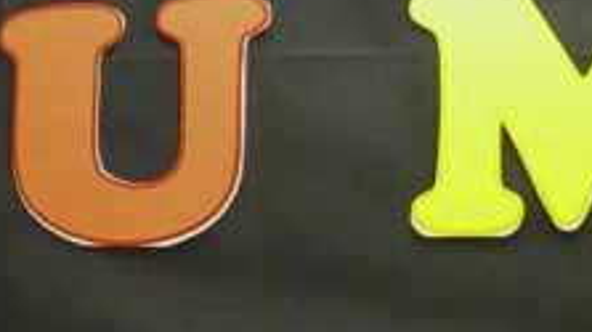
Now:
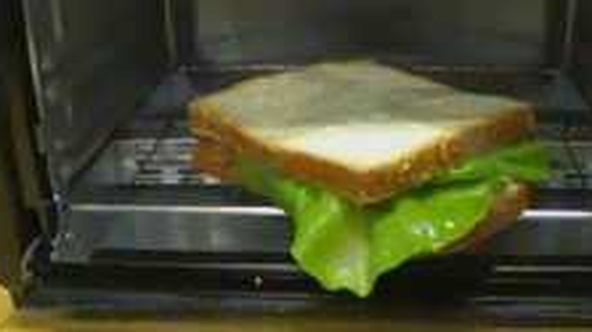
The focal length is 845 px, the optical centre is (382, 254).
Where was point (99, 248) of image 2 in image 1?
out of view
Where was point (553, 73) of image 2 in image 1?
out of view
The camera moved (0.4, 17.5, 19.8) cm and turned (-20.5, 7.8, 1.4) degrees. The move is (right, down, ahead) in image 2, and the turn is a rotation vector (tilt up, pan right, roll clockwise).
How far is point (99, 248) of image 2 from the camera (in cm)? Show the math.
Same point in image 1: out of view, so can't triangulate
Depth by eye ≈ 31.5 cm
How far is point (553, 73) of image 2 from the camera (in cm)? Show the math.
Same point in image 1: out of view, so can't triangulate
Depth by eye ≈ 45.6 cm
